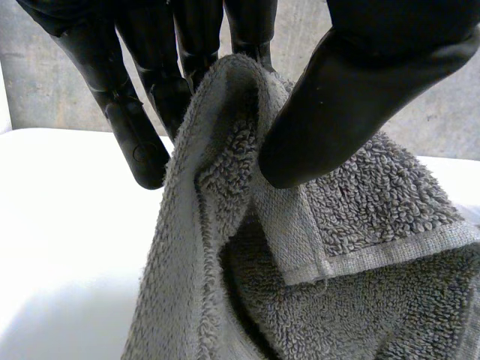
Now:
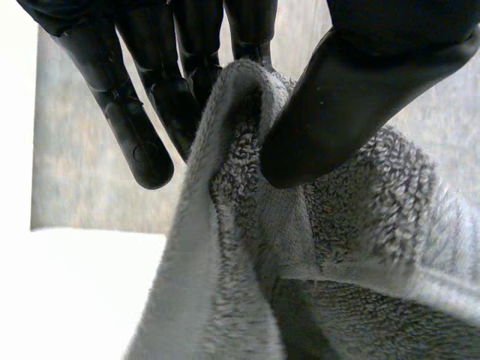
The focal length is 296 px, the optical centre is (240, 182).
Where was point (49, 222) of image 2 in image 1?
[30, 123]
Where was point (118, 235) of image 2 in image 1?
[106, 134]
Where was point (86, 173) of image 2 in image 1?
[63, 66]
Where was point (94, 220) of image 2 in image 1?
[80, 120]
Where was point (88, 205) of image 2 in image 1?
[70, 103]
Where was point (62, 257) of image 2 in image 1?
[49, 152]
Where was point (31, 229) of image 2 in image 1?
[14, 129]
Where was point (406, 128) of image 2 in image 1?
hidden
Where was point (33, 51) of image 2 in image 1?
out of view
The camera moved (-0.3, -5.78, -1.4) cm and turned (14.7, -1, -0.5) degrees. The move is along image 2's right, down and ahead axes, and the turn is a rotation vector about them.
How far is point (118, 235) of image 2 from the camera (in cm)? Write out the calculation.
In image 1: (106, 134)
Lens distortion: small
Without the rotation = (106, 134) rotated by (-14.7, 1, 0.5) degrees = (113, 209)
Parallax in y = 209 − 235 = -26 px
Pixels from centre = 209 − 182 = 27 px
Depth = (focal length × move down − pixels from centre × move ahead) / parallax = (296 × (-5.78) − 27 × (-1.4)) / (-26) = (-1710.88 − (-37.8)) / (-26) = -1673.08 / (-26) = 64.3 cm
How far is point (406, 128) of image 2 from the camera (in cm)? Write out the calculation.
In image 1: hidden, so can't triangulate
Depth ≈ 73.8 cm
